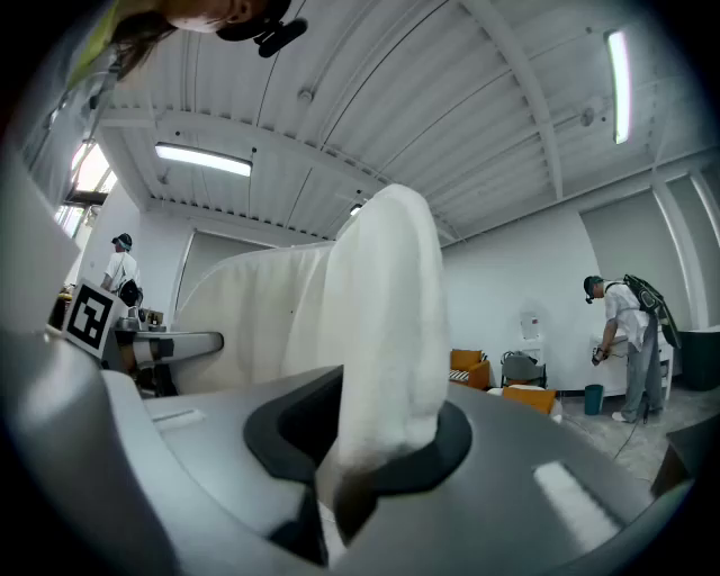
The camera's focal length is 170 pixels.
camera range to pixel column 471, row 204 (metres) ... 2.28
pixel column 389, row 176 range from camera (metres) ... 1.94
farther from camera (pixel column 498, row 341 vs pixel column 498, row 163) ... pixel column 498, row 341
